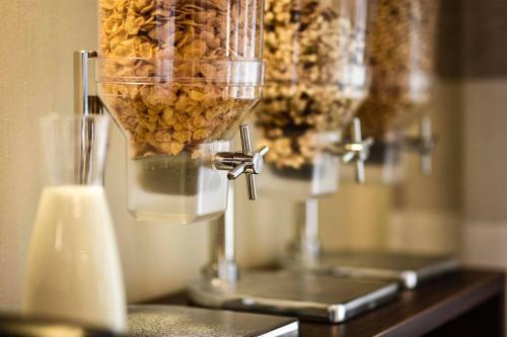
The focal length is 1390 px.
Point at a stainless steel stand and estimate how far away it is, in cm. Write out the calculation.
Position in the image: (284, 285)
Edges: (205, 271), (391, 298)
Apparent size = sqrt((391 - 205)^2 + (298 - 271)^2) = 188 px
Actual size: about 26.3 cm
Distance from the camera = focal length * actual size / apparent size = 1390 * 26.3 / 188 = 194.5 cm
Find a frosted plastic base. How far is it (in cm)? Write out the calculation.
Position in the image: (177, 186)
Edges: (129, 193), (227, 180)
Apparent size = sqrt((227 - 129)^2 + (193 - 180)^2) = 99 px
Actual size: about 11.8 cm
Distance from the camera = focal length * actual size / apparent size = 1390 * 11.8 / 99 = 165.7 cm
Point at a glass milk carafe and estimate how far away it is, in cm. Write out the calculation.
Position in the image: (74, 231)
Edges: (72, 117), (78, 320)
Apparent size = sqrt((78 - 72)^2 + (320 - 117)^2) = 203 px
Actual size: about 20.3 cm
Distance from the camera = focal length * actual size / apparent size = 1390 * 20.3 / 203 = 139.0 cm
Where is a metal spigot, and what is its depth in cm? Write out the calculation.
Position in the image: (242, 162)
Edges: (239, 127), (250, 199)
Apparent size = sqrt((250 - 239)^2 + (199 - 127)^2) = 73 px
Actual size: about 8.8 cm
Distance from the camera = focal length * actual size / apparent size = 1390 * 8.8 / 73 = 167.6 cm
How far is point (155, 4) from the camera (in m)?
1.573
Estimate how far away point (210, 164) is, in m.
1.658
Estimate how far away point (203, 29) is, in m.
1.583
